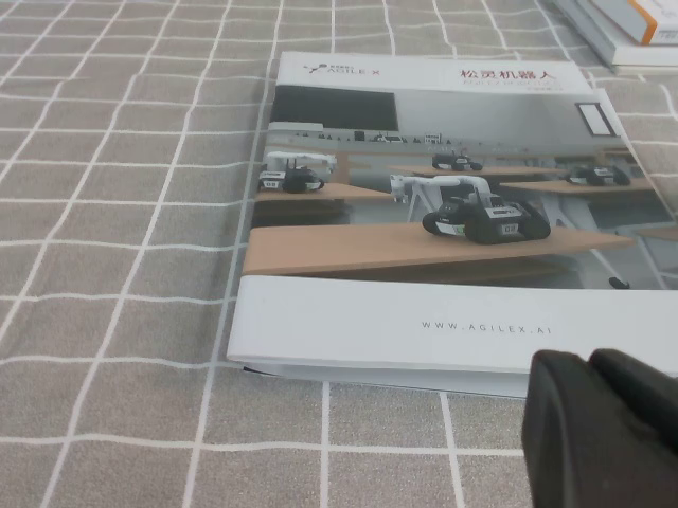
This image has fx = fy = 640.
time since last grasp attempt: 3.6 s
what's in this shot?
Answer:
A glossy white box or booklet with a photo on its cover lies on a grey cloth with white grid lines, with a dark gripper part at the lower right and part of another white item at the upper right.
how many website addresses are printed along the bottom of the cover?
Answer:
Just one
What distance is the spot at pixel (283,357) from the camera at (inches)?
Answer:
about 9.7 inches
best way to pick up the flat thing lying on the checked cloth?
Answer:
Slide a finger under one edge and grip it by its thin side, taking care not to drag the cloth along.
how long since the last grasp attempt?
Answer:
It's been 3.6 s since the last grasp attempt.
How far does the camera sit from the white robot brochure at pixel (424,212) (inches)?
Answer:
about 12.2 inches
